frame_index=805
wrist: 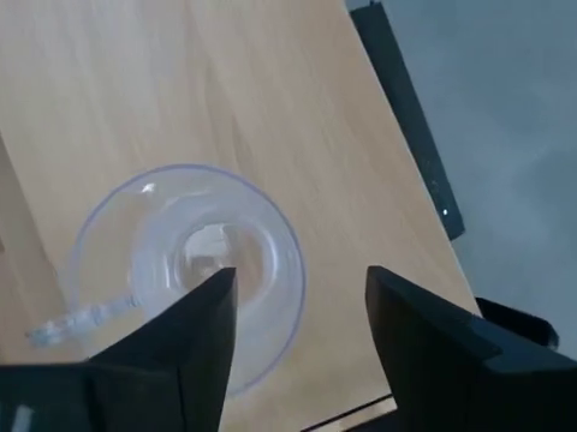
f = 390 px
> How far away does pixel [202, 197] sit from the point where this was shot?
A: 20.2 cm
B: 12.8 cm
A
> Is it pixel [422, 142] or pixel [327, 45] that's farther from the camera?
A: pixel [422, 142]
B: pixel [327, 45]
A
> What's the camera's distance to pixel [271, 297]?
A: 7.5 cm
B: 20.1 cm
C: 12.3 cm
B
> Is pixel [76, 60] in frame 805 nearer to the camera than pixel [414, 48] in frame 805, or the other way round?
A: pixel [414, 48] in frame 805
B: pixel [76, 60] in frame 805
B
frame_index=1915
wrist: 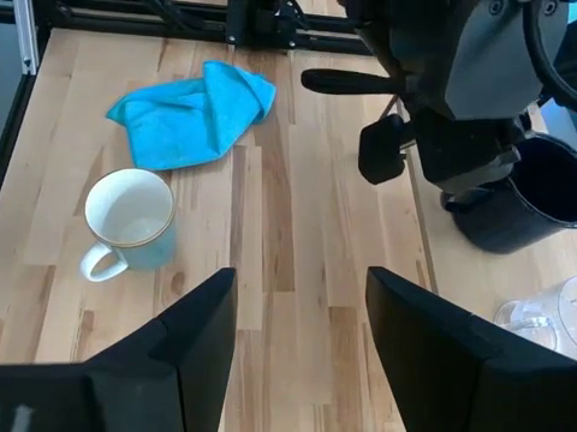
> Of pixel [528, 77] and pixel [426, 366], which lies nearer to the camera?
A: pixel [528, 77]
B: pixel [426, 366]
B
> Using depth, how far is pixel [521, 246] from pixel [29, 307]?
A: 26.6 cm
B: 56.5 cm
B
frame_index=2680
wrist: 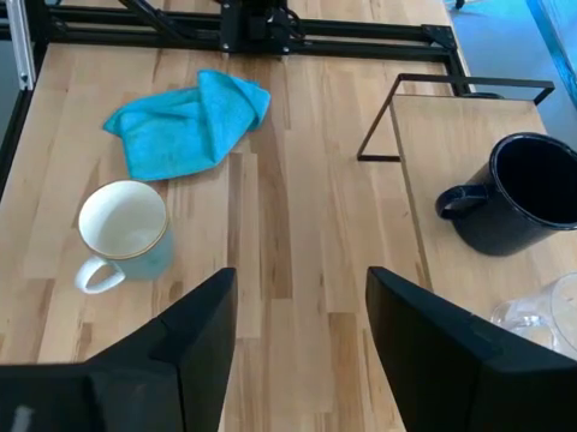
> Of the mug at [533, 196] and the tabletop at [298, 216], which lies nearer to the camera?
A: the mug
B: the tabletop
A
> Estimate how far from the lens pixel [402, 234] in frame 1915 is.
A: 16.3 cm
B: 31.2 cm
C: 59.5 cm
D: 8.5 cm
C
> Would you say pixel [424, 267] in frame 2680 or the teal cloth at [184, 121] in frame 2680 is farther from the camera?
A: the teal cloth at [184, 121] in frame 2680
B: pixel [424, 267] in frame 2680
A
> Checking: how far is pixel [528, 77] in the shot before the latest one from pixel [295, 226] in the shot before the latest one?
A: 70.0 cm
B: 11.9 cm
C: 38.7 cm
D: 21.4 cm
C
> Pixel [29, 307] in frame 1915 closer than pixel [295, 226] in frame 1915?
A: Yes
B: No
A
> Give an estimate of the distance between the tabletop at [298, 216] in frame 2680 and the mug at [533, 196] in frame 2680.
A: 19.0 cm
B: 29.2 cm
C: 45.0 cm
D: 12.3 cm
B
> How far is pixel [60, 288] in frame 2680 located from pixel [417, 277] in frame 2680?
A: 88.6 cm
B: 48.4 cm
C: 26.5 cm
B
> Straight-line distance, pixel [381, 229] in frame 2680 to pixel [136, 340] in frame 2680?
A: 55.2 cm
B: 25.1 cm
A
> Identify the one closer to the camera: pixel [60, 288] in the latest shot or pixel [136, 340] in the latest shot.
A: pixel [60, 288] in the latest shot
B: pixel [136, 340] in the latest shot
B
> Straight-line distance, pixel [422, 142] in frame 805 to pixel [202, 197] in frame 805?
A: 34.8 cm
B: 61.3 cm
B
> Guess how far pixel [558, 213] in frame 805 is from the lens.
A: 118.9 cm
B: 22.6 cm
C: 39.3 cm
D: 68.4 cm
A
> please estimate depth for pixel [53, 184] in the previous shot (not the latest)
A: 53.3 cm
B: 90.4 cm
A
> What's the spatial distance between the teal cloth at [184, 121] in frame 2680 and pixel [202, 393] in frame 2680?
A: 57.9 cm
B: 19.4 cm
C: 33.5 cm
A
